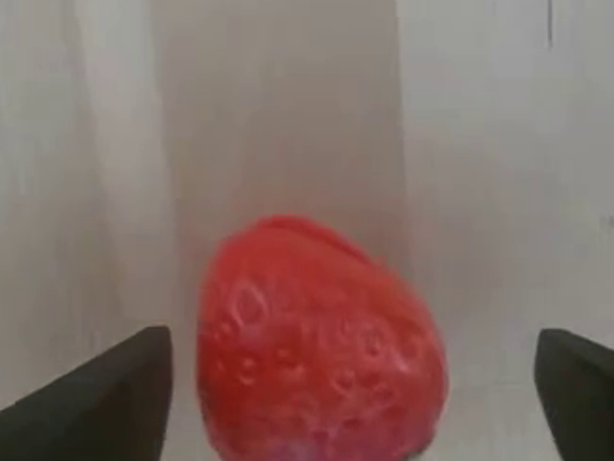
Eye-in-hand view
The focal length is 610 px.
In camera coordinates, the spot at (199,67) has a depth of 12.1 cm.
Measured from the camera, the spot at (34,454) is 6.7 cm away.
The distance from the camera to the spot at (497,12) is 12.8 cm.
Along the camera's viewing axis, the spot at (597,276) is 13.8 cm out.
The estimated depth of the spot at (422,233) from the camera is 13.1 cm.
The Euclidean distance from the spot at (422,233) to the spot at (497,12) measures 4.7 cm.
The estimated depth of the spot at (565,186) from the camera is 13.4 cm.
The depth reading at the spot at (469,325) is 13.6 cm.
